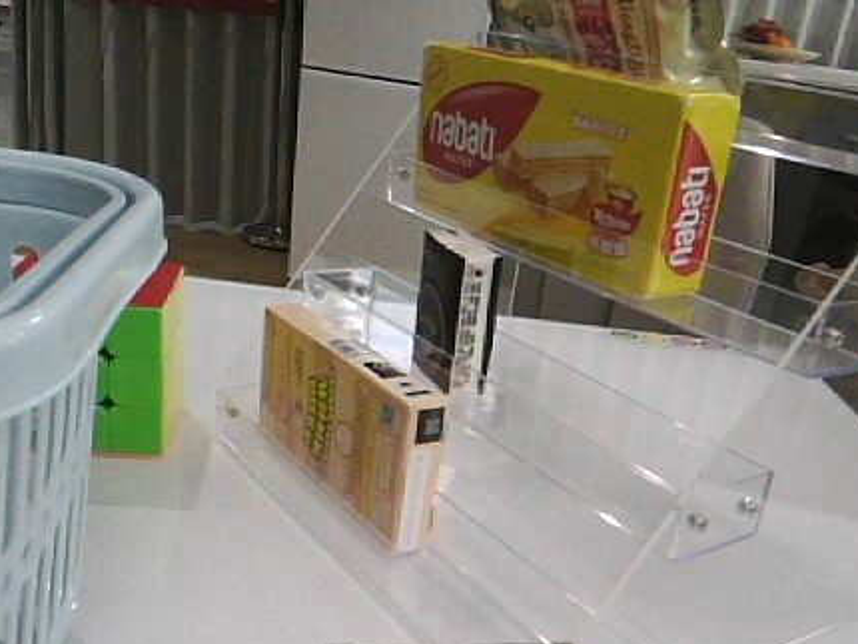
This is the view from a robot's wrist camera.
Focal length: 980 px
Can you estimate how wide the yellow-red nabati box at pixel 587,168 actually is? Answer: 92 millimetres
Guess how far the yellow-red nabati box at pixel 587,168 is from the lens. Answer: 466 millimetres
